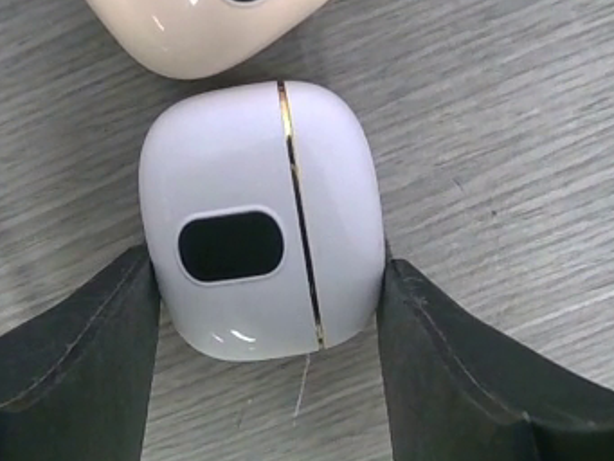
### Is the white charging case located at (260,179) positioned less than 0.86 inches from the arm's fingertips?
no

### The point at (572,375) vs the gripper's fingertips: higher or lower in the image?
lower

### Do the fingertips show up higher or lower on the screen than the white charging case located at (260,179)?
lower

